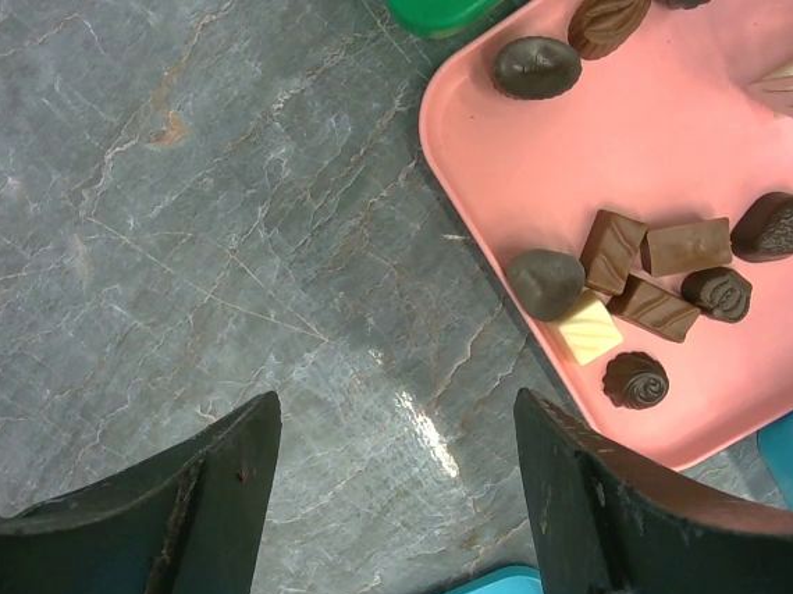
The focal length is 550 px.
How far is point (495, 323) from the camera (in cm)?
26.5
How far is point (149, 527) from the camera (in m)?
0.073
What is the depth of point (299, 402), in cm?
27.5
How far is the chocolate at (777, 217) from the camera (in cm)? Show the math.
Physical size ≈ 3.0 cm
Opposite edges: (777, 192), (777, 259)
Size in pixels = 259 - 192 = 67 px
Distance from the camera = focal length · physical size / size in pixels = 550 · 3.0 / 67 = 24.6 cm
